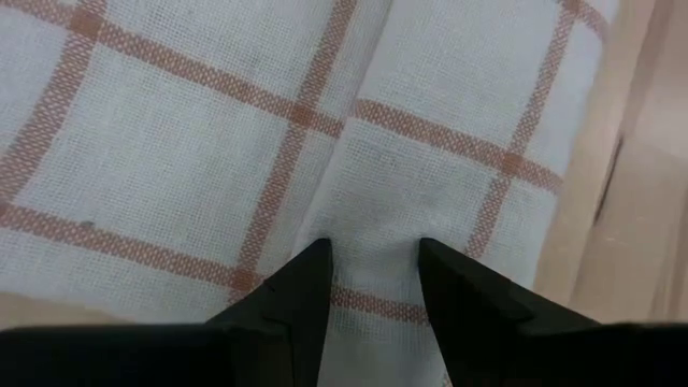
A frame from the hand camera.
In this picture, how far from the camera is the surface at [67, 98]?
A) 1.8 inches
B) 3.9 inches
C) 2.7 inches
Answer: B
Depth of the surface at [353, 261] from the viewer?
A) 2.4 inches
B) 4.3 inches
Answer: B
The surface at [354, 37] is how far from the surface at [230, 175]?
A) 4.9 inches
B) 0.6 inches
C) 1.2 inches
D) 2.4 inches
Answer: D
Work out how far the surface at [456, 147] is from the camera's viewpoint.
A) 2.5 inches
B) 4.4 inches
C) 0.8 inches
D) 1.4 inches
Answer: B
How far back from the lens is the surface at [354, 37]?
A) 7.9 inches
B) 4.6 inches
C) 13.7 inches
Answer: B
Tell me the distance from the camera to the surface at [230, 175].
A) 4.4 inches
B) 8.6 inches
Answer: A
